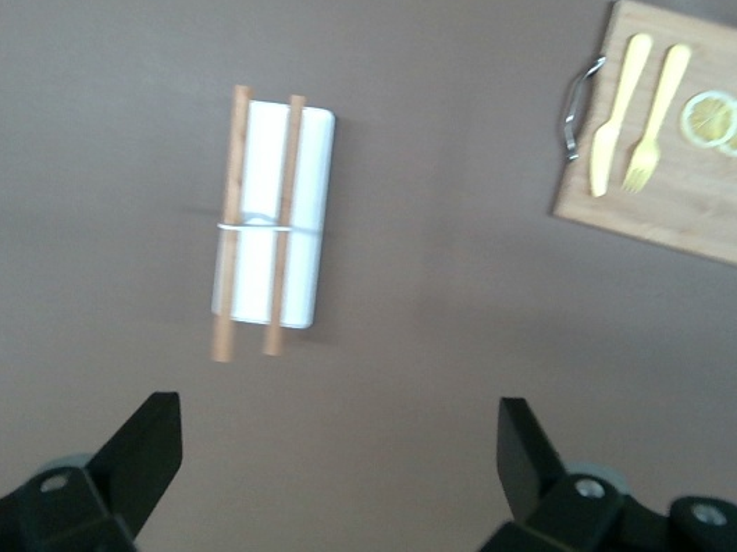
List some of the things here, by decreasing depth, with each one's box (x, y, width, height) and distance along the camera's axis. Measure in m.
1. yellow knife: [590, 33, 62, 164]; 0.569 m
2. yellow fork: [623, 44, 68, 148]; 0.569 m
3. white rectangular tray: [213, 102, 122, 228]; 0.563 m
4. wooden stick: [264, 95, 42, 261]; 0.511 m
5. wooden stick: [211, 85, 41, 277]; 0.476 m

